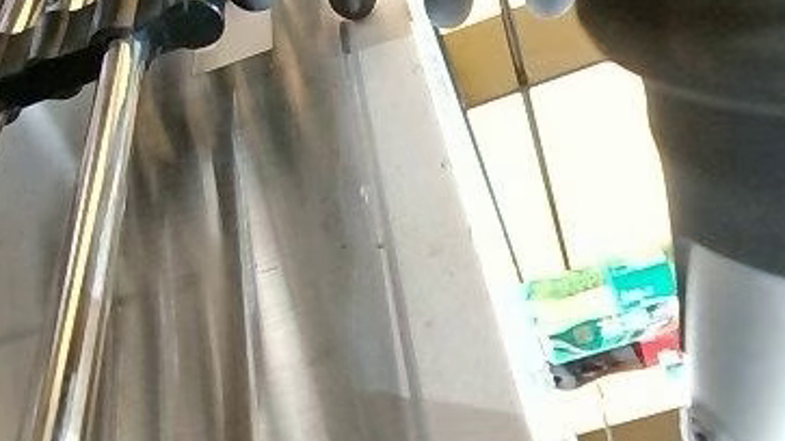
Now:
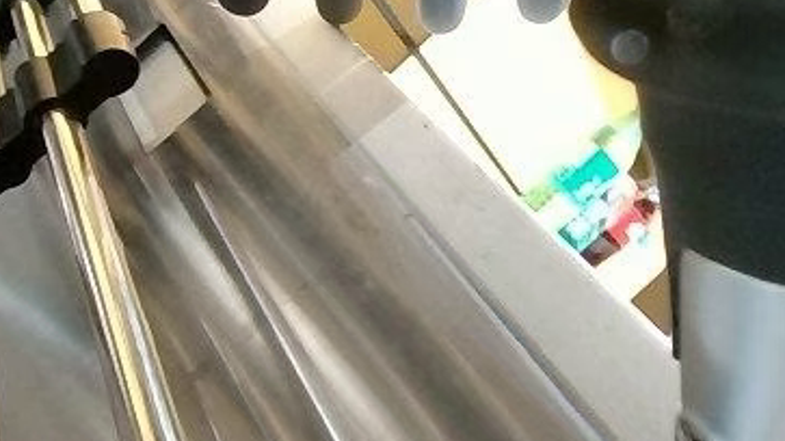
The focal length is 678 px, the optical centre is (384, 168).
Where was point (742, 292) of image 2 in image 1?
on the gripper
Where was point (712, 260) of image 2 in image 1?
on the gripper
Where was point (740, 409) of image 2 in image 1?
on the gripper
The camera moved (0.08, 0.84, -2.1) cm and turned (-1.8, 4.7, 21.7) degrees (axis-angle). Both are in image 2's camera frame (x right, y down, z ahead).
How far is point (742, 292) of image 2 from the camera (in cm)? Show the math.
Same point in image 1: it moves with the camera, so can't triangulate
Estimated depth ≈ 7.0 cm
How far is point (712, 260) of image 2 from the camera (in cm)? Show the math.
Same point in image 1: it moves with the camera, so can't triangulate
Estimated depth ≈ 7.1 cm
